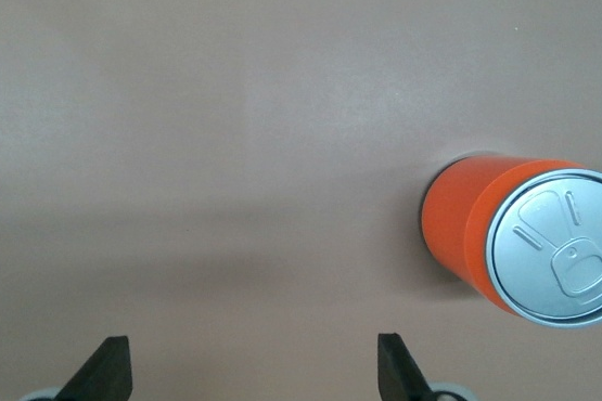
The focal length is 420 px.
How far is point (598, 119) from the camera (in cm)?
60.0
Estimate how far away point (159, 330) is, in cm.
66.4
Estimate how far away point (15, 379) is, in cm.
68.4
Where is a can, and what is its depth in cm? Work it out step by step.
Location: (532, 230)
Opposite edges: (523, 157), (523, 317)
Size in pixels = 317 - 157 = 160 px
Real size ~ 17.0 cm
Depth = focal length * real size / size in pixels = 420 * 17.0 / 160 = 44.6 cm
